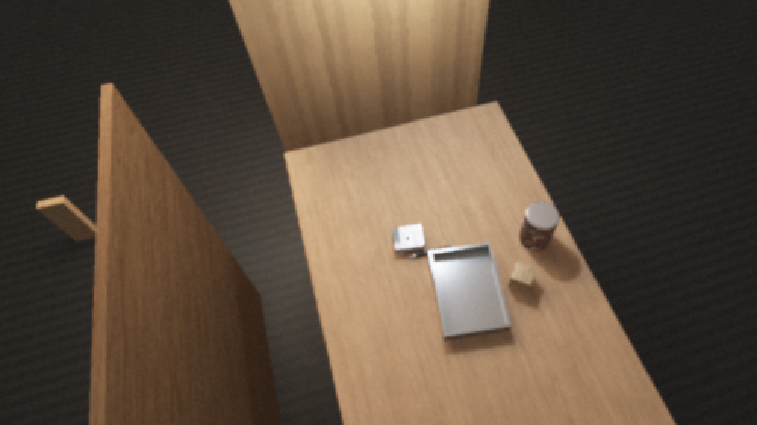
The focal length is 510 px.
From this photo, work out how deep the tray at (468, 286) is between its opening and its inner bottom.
1.0 inches
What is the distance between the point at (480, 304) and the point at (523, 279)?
4.3 inches
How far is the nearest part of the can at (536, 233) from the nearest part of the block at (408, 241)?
8.9 inches
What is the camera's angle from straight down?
32°
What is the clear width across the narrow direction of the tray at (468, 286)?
5.2 inches
